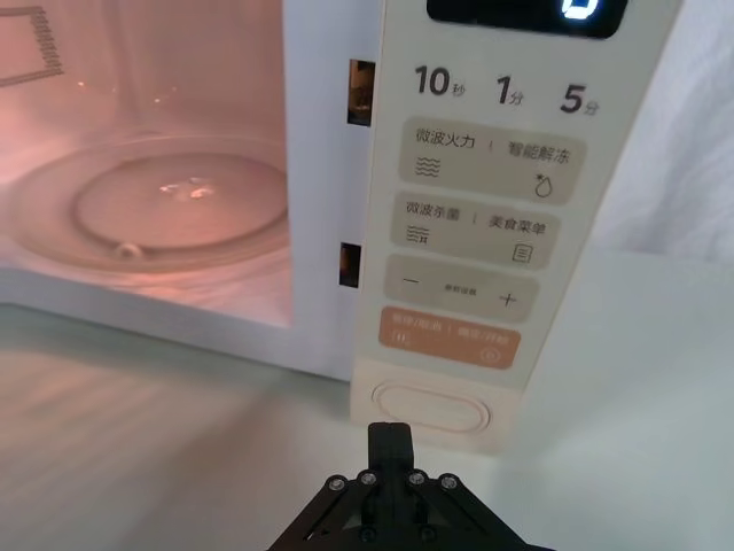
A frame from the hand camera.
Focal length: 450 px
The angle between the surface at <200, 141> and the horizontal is 4 degrees.
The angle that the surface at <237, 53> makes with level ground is 88 degrees.
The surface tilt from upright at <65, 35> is 4 degrees.
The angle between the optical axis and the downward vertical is 54 degrees.
